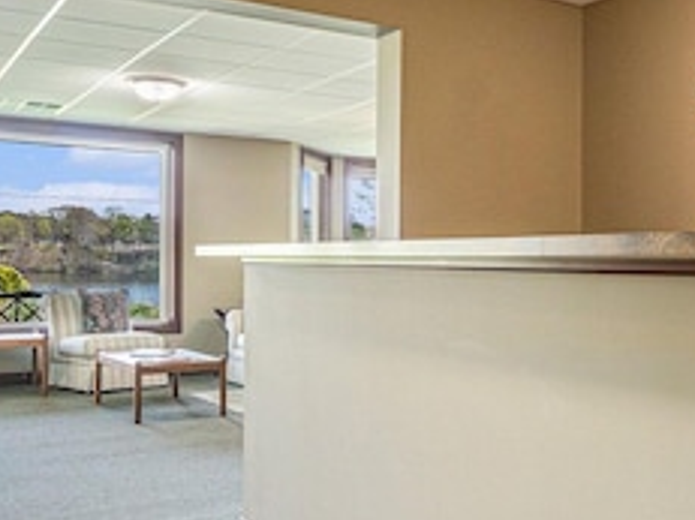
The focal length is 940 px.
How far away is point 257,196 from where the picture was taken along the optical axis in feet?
33.2

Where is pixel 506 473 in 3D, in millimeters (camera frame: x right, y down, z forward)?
(383, 505, 2201)

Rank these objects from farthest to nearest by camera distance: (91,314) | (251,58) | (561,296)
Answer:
(91,314)
(251,58)
(561,296)

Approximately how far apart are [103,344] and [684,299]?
7.30 metres

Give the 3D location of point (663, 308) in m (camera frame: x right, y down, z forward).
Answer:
(0.60, 0.09, 1.72)

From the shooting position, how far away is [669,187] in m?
4.10

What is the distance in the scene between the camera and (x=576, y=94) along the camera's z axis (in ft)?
15.2

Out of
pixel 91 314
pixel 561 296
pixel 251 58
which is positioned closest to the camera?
pixel 561 296

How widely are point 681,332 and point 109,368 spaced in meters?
7.16

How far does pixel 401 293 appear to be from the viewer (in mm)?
2686

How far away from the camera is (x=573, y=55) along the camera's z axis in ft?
15.2

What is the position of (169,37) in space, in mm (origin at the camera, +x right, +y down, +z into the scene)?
(-942, -1251, 5599)

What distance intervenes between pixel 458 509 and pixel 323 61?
409cm

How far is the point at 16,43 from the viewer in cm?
598

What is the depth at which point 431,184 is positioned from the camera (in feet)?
14.0

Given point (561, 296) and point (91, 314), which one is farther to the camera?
point (91, 314)

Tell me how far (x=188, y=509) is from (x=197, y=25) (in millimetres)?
2505

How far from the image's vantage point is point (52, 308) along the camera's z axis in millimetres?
8934

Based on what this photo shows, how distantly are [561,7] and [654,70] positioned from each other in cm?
66

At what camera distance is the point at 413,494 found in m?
2.61

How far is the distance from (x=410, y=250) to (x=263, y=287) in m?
1.34
